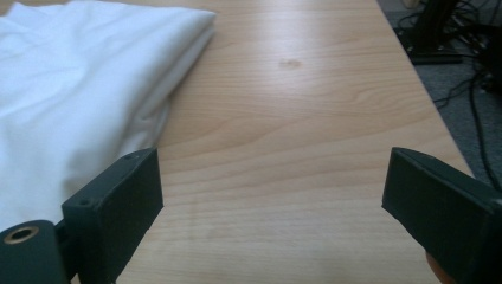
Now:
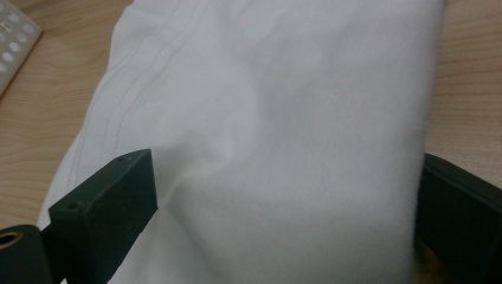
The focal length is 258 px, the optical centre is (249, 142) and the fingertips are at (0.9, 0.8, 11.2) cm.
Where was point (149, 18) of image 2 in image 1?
[18, 27]
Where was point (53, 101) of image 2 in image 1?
out of view
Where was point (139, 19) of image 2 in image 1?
[9, 26]
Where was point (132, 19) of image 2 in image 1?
[3, 26]
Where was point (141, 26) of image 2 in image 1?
[10, 31]
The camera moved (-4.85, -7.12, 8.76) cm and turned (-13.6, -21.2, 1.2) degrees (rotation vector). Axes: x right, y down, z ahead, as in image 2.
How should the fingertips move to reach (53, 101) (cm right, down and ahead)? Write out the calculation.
In image 1: out of view, so can't triangulate
Depth by eye: about 23.5 cm
Right of the camera: about -18.1 cm
Down from the camera: about -3.8 cm
Offset = (right, down, depth) - fingertips = (-18.1, -3.8, 23.5) - (0.9, 0.8, 11.2) = (-19.0, -4.6, 12.3) cm
Between the fingers? no
